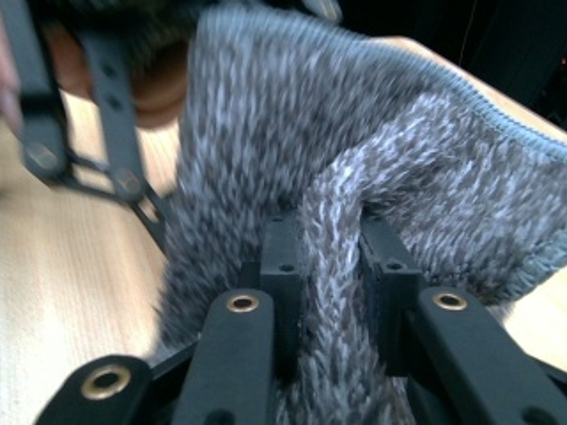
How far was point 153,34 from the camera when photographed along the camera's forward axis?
0.403 feet

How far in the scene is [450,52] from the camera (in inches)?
53.72

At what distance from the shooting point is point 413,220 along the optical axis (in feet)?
0.307

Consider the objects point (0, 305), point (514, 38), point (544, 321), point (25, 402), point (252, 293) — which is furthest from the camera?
point (514, 38)

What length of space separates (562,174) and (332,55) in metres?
0.059

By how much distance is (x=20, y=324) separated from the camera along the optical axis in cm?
20.6

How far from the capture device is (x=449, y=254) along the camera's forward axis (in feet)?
0.301

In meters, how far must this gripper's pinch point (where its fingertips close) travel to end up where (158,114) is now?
0.105

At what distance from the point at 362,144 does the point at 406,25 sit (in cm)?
138.8

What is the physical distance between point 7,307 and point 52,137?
15.9cm

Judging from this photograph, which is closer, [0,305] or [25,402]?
[25,402]

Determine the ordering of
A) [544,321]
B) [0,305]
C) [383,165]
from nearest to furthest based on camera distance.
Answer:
[383,165], [0,305], [544,321]

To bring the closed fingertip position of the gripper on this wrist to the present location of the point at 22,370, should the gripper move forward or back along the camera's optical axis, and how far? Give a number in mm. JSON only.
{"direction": "forward", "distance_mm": 78}

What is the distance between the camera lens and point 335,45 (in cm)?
8.7

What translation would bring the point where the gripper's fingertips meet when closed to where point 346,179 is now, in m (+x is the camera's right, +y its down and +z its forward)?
(0.004, -0.014, -0.021)

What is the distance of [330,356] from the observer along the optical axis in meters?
0.074

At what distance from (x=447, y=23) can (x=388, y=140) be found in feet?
4.860

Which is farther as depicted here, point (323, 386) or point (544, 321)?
point (544, 321)

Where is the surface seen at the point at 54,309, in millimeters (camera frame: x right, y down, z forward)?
(-127, 54, 215)

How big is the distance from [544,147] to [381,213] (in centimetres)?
4.0

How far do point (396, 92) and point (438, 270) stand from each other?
0.044 metres

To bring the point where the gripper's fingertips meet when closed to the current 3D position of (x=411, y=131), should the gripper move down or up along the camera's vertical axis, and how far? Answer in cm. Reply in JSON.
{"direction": "up", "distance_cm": 2.6}

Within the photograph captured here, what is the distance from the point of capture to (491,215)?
0.295 ft

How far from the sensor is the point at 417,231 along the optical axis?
0.306ft

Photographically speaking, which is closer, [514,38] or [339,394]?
[339,394]

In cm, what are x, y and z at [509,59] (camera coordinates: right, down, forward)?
(78.5, -53.3, 131.1)

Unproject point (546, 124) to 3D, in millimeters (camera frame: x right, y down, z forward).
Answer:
(338, -113, 484)
